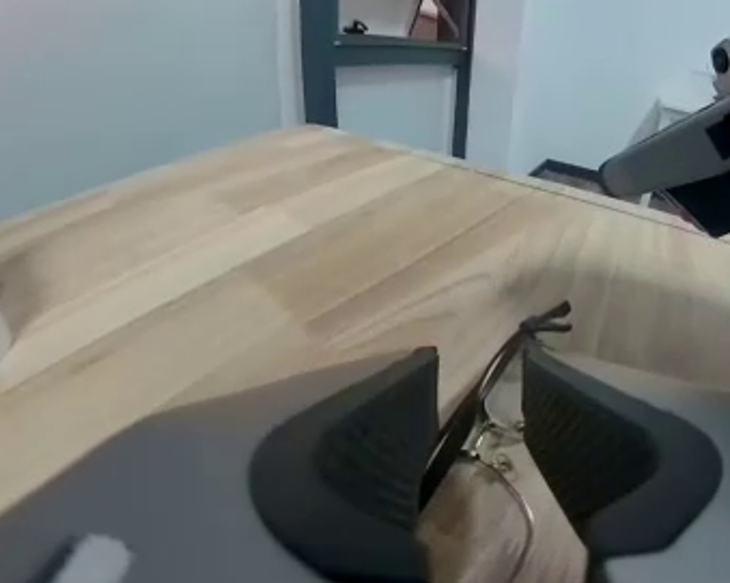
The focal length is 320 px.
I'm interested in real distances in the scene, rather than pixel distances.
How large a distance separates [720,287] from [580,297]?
135mm

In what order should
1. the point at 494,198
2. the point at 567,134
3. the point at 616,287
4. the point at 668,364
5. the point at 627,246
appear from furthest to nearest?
the point at 567,134 → the point at 494,198 → the point at 627,246 → the point at 616,287 → the point at 668,364

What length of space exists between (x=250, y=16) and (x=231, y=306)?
0.942m

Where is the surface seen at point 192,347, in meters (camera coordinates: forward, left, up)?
(0.203, 0.103, -0.036)

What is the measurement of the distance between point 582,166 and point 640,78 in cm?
85.5

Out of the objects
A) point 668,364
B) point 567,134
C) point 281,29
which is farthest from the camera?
point 567,134

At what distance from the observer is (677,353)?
141 mm

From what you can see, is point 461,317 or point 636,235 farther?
point 636,235

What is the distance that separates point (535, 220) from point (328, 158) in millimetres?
309

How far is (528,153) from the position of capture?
6.017 ft

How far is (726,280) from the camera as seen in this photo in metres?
0.165

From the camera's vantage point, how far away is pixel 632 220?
0.254m

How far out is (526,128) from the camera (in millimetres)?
1608

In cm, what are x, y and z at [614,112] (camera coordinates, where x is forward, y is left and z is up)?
(161.1, -176.8, 124.3)

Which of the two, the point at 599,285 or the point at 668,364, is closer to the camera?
the point at 668,364

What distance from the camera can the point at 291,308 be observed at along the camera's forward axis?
0.729ft

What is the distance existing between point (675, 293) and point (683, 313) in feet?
0.074

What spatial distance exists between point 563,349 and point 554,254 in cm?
10.0

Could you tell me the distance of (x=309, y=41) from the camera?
81.0cm

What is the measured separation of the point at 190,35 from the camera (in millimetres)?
674

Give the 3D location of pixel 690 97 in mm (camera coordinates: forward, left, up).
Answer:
(934, -1714, 970)

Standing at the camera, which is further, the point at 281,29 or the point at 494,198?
the point at 281,29

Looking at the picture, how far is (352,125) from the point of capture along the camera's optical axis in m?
1.171
